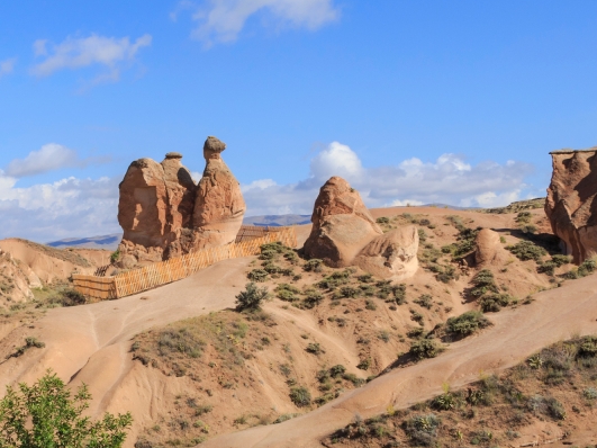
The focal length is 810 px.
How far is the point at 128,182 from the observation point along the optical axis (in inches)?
1591

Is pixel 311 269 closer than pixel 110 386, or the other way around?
pixel 110 386

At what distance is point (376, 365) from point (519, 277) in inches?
320

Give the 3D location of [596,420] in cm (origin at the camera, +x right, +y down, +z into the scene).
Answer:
(598, 403, 1798)

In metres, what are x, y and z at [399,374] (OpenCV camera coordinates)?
(2.47, 3.81, 21.33)

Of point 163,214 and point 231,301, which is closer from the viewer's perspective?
point 231,301

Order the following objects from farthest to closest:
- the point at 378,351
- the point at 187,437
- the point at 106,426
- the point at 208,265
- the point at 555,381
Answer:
the point at 208,265, the point at 378,351, the point at 187,437, the point at 555,381, the point at 106,426

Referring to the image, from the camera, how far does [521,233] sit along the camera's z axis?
128ft

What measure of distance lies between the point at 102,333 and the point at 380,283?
11.1 meters

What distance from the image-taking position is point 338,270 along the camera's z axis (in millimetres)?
34341

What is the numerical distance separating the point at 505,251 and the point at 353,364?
393 inches

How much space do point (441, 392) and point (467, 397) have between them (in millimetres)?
770

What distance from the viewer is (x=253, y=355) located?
2787 centimetres

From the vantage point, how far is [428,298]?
3277 cm

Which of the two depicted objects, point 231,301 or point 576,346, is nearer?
point 576,346

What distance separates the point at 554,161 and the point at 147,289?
18223 mm

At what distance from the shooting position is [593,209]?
34.6 m

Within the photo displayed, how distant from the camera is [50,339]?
1124 inches

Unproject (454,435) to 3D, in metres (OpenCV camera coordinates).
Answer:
(3.24, 4.51, 18.20)

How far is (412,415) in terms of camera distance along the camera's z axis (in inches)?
742

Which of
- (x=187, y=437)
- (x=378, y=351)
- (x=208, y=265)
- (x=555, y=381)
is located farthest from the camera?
(x=208, y=265)

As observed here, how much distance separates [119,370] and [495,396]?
40.8 ft

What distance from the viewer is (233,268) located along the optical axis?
35009mm
